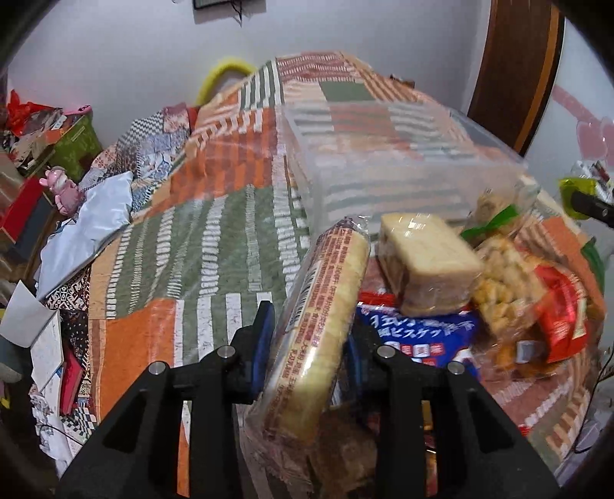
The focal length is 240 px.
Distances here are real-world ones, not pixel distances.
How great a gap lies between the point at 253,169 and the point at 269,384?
0.261 m

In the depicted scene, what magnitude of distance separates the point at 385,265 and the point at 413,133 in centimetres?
32.3

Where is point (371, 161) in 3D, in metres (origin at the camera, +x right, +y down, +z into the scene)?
(0.084, -0.114, 0.289)

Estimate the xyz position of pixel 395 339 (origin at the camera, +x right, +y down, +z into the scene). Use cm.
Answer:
(4.7, 4.9, 11.3)

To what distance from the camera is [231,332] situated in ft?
0.509

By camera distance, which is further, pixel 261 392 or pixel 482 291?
pixel 482 291

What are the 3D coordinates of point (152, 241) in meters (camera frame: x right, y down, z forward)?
(-0.170, -0.007, 0.218)

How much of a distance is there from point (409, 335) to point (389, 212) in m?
0.107

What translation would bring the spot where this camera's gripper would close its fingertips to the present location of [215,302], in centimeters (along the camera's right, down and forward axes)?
(-7.2, 0.7, 3.9)

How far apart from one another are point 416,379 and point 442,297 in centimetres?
7.2

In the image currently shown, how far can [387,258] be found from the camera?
0.160 metres

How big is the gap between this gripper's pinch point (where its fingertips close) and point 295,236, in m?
0.095

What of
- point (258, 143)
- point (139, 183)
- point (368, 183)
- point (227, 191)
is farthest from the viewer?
point (139, 183)

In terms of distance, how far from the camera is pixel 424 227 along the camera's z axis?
14.7cm

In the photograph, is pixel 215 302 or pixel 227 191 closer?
pixel 215 302

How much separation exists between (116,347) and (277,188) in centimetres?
23.5

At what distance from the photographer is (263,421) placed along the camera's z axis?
62mm

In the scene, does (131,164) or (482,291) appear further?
(131,164)

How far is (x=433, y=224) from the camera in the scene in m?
0.150

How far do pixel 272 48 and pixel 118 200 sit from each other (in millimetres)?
1269

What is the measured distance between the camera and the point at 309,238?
0.210 meters

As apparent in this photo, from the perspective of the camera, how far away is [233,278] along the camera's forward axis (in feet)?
0.613

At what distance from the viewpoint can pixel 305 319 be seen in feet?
0.285

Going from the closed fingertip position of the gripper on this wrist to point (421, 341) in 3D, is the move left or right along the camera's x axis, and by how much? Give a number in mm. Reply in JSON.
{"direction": "right", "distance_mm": 60}

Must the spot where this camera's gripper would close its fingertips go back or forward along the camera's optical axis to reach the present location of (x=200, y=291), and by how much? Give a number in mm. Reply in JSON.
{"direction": "forward", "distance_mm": 44}

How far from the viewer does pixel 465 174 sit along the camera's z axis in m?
0.168

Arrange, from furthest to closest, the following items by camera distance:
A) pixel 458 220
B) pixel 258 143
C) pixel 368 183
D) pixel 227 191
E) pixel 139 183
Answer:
1. pixel 139 183
2. pixel 258 143
3. pixel 227 191
4. pixel 458 220
5. pixel 368 183
